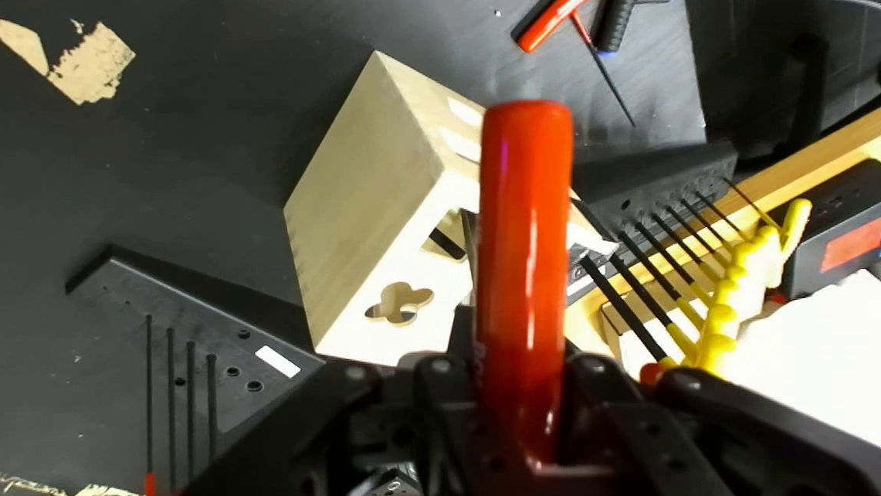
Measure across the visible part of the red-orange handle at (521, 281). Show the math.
Physical size ≈ 1.9 cm
Endpoints: (476, 280), (566, 283)
Size in pixels = √((566 − 476)² + (283 − 280)²) = 90 px
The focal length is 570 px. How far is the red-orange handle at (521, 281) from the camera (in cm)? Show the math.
Distance = focal length × physical size ÷ size in pixels = 570 × 1.9 ÷ 90 = 12.0 cm
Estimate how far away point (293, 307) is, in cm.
50.9
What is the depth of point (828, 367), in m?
0.60
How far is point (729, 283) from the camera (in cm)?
39.1
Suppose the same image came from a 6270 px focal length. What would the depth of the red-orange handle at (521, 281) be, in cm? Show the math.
Distance = focal length × physical size ÷ size in pixels = 6270 × 1.9 ÷ 90 = 132.4 cm
